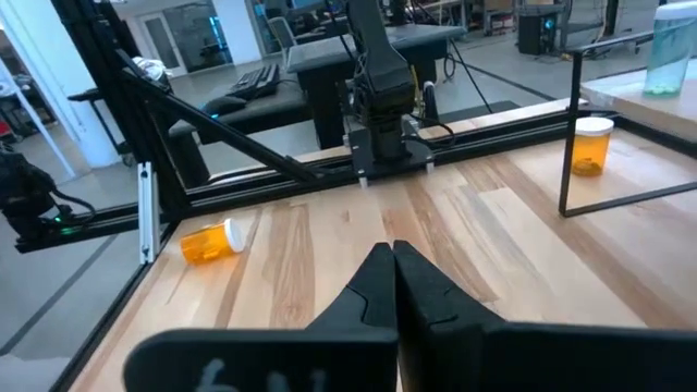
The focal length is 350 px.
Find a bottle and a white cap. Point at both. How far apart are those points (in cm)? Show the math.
Bottle: at (664, 71), depth ≈ 25.9 cm
White cap: at (233, 234), depth ≈ 45.3 cm
Offset in the image plane ≈ 41.0 cm
Depth offset = 45.3 − 25.9 = 19.4 cm
Distance = √(offset in the image plane² + depth offset²) = √(41.0² + 19.4²) = 45.4 cm
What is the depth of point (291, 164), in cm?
55.6
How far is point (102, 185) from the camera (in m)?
3.230
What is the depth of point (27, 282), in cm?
206.4
